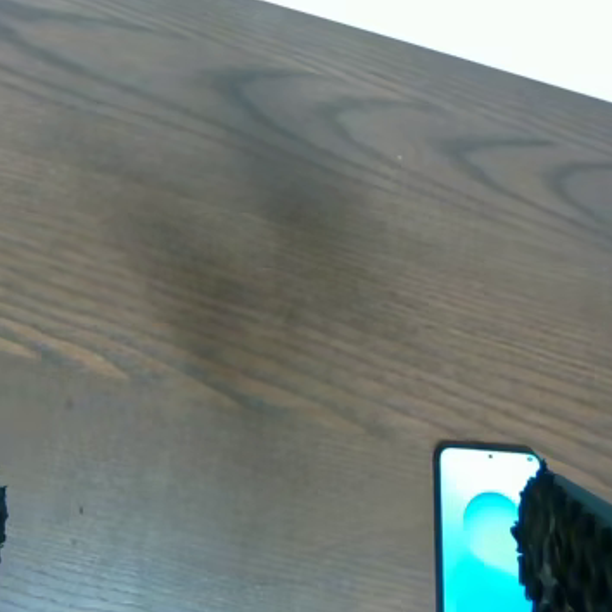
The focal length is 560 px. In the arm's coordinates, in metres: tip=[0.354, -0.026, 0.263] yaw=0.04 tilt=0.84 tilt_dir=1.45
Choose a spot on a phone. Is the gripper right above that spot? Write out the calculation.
Phone: pixel (483, 469)
Going straight down, the gripper lands at: (187, 513)
Error right in the image ≈ 0.194 m
Error up in the image ≈ 0.028 m
Image right, in the arm's axes = (cos(yaw), sin(yaw)) = (cos(0.04), sin(0.04)) = (0.999, 0.040)
Image up, in the arm's axes = (-sin(yaw), cos(yaw)) = (-0.040, 0.999)
Move = error right · image right + error up · image up = 0.194 · (0.999, 0.040) + 0.028 · (-0.040, 0.999) = (0.193, 0.036) m
New position = tip + move = (0.354, -0.026) + (0.193, 0.036) = (0.547, 0.010) m
Distance to move = √(0.193² + 0.036²) = 0.196 m
Lined up (within 0.02 m)? 0.196 ≥ 0.02, so no
